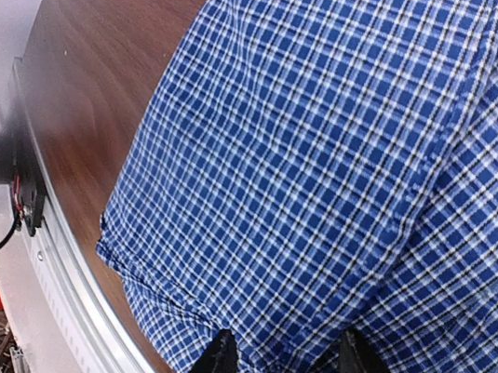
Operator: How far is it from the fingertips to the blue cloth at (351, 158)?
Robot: Around 6.3cm to the blue cloth at (351, 158).
